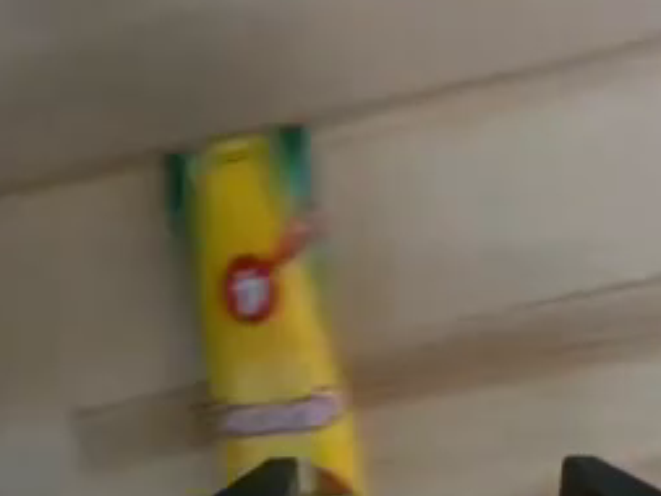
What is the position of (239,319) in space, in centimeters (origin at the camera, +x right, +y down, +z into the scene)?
(-2.0, 1.6, 18.8)

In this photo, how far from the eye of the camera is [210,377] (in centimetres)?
19.2

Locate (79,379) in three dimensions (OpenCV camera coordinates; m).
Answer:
(-0.061, 0.032, 0.205)

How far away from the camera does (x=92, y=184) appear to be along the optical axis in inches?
8.09

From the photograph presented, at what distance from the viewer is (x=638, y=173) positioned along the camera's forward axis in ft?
0.67

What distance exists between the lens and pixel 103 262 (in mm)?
205

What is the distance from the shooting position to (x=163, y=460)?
0.20 meters

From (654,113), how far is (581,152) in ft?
0.07

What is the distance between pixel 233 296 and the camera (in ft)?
0.62

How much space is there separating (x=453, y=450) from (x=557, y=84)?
0.301 feet

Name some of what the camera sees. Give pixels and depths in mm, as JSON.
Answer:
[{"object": "narrow yellow packet", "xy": [257, 345], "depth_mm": 187}]

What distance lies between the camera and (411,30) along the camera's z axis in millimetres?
206

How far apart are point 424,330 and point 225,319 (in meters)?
0.05

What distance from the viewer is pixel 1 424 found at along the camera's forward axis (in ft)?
0.67

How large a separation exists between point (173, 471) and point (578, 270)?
0.11m
